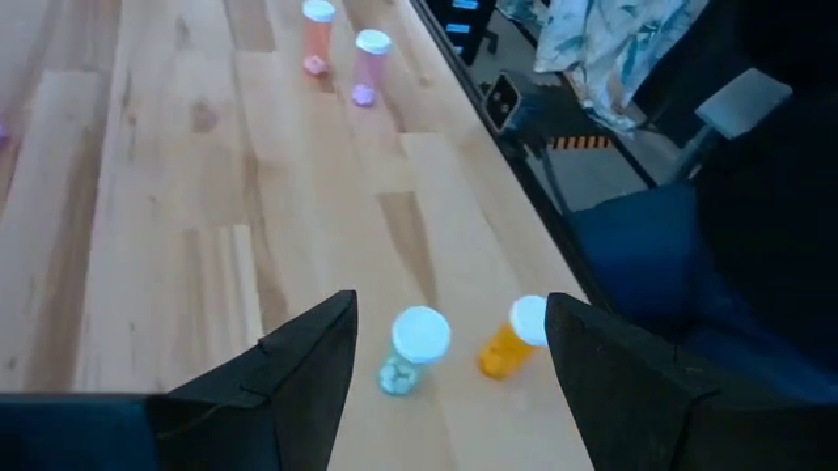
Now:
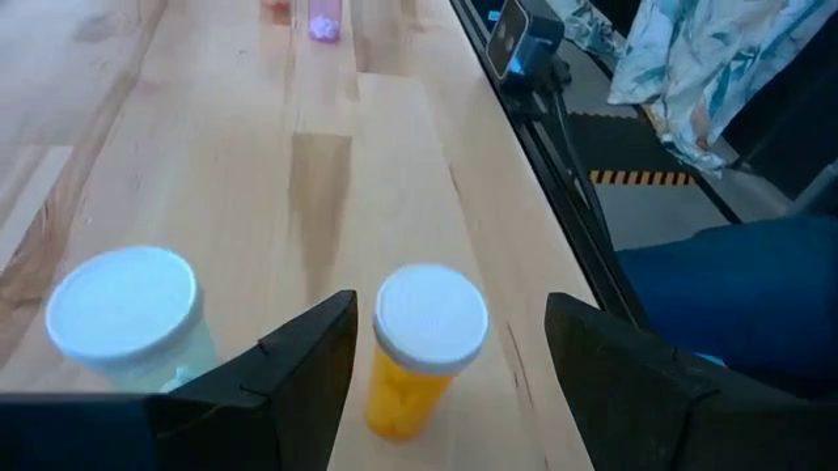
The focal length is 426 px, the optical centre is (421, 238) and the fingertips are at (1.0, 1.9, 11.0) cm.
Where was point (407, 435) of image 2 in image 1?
[505, 375]
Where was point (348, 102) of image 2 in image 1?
[400, 160]
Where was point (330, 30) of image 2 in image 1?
[371, 98]
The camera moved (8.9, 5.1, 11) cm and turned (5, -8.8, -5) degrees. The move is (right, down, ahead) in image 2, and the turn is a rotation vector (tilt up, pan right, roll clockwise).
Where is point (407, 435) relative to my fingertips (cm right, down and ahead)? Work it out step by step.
In image 1: (505, 375)
Lens distortion: small
Without the rotation = (505, 375) rotated by (-5, 8.8, 5) degrees = (565, 435)
Shift in x = 565 − 407 = 158 px
Pixels from centre = 565 − 421 = 144 px
Depth = (focal length × move right − pixels from centre × move ahead) / shift = (426 × 8.9 − 144 × 11) / 158 = (3791.4 − 1584) / 158 = 2207.4 / 158 = 14.0 cm
Right of the camera = (x − centre x) × depth / focal length = (407 − 421) × 14.0 / 426 = -0.5 cm
Down from the camera = (y − centre y) × depth / focal length = (435 − 238) × 14.0 / 426 = 6.5 cm
From the fingertips = (right, down, depth) − fingertips = (-0.5, 6.5, 14.0) − (1.0, 1.9, 11.0) = (-1.5, 4.6, 3.0) cm
Between the fingers? no
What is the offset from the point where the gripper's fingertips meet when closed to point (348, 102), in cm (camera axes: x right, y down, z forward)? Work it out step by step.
In image 1: (400, 160)
Lens distortion: small
Without the rotation = (400, 160) rotated by (-5, 8.8, 5) degrees = (471, 199)
Shift in x = 471 − 348 = 123 px
Pixels from centre = 471 − 421 = 50 px
Depth = (focal length × move right − pixels from centre × move ahead) / shift = (426 × 8.9 − 50 × 11) / 123 = (3791.4 − 550) / 123 = 3241.4 / 123 = 26.4 cm
Right of the camera = (x − centre x) × depth / focal length = (348 − 421) × 26.4 / 426 = -4.5 cm
Down from the camera = (y − centre y) × depth / focal length = (102 − 238) × 26.4 / 426 = -8.4 cm
From the fingertips = (right, down, depth) − fingertips = (-4.5, -8.4, 26.4) − (1.0, 1.9, 11.0) = (-5.5, -10.3, 15.4) cm
Between the fingers? no
